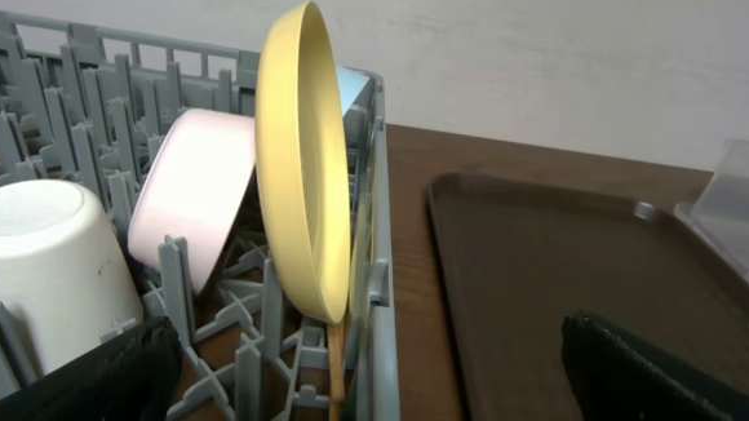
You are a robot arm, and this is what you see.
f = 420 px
- the cup near (36, 257) left or right of hand: left
- the cup near (36, 257) offset from the gripper tips along pointing direction: 7.9 centimeters
- the small white bowl near (198, 181) fingertip range: 16.4 centimeters
